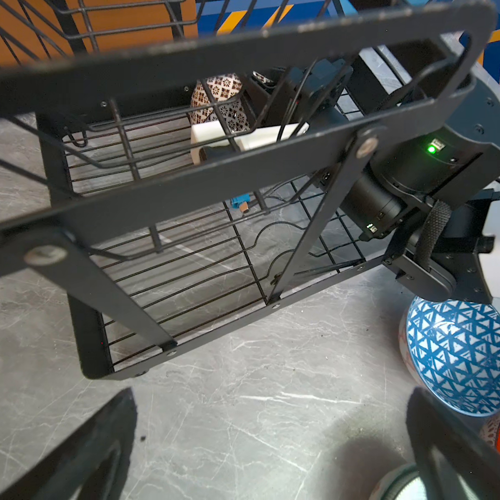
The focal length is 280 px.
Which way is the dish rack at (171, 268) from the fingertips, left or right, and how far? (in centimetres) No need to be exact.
Left 11 centimetres.
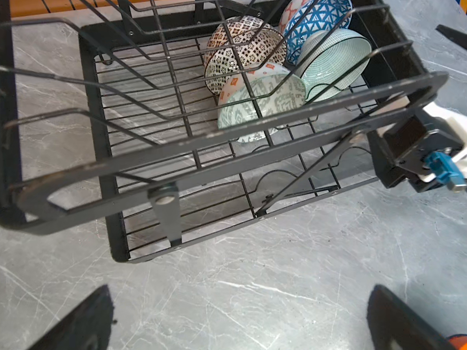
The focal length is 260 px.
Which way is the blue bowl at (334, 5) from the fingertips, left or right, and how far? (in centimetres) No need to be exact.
Right 13 centimetres.
